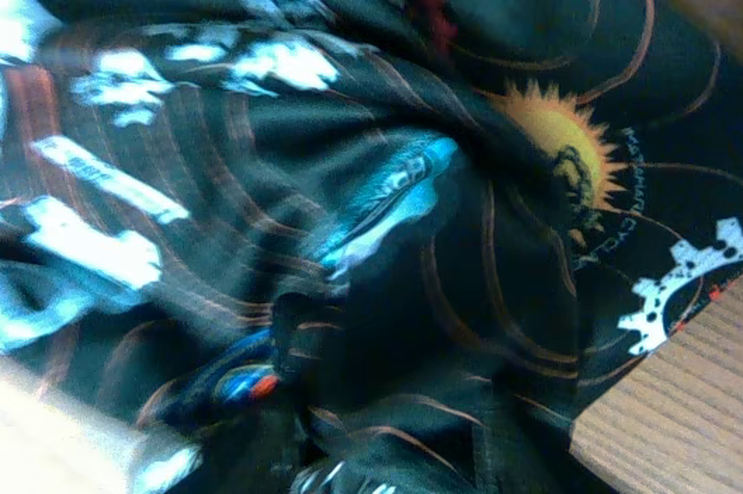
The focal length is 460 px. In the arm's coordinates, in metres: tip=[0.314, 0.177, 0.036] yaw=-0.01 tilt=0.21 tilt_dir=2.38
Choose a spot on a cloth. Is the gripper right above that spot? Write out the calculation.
Cloth: pixel (323, 195)
Where the gripper would land: (386, 411)
Gap right in the picture ≈ -0.017 m
Gap up in the picture ≈ 0.042 m
Picture right, in the arm's axes = (cos(yaw), sin(yaw)) = (cos(-0.01), sin(-0.01)) = (1.000, -0.010)
Picture up, in the arm's axes = (-sin(yaw), cos(yaw)) = (0.010, 1.000)
Move = gap right * picture right + gap up * picture up = -0.017 * (1.000, -0.010) + 0.042 * (0.010, 1.000) = (-0.017, 0.042) m
New position = tip + move = (0.314, 0.177) + (-0.017, 0.042) = (0.297, 0.219) m
Length of the move = sqrt((-0.017)^2 + 0.042^2) = 0.045 m
Lined up (within 0.02 m)? 0.045 >= 0.02, so no
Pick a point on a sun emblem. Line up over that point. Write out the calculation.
Sun emblem: pixel (548, 114)
Where the gripper would land: (386, 411)
Gap right in the picture ≈ 0.032 m
Gap up in the picture ≈ 0.060 m
Picture right, in the arm's axes = (cos(yaw), sin(yaw)) = (cos(-0.01), sin(-0.01)) = (1.000, -0.010)
Picture up, in the arm's axes = (-sin(yaw), cos(yaw)) = (0.010, 1.000)
Move = gap right * picture right + gap up * picture up = 0.032 * (1.000, -0.010) + 0.060 * (0.010, 1.000) = (0.033, 0.060) m
New position = tip + move = (0.314, 0.177) + (0.033, 0.060) = (0.347, 0.237) m
Length of the move = sqrt(0.033^2 + 0.060^2) = 0.068 m
Lined up already (within 0.02 m)? 0.068 >= 0.02, so no
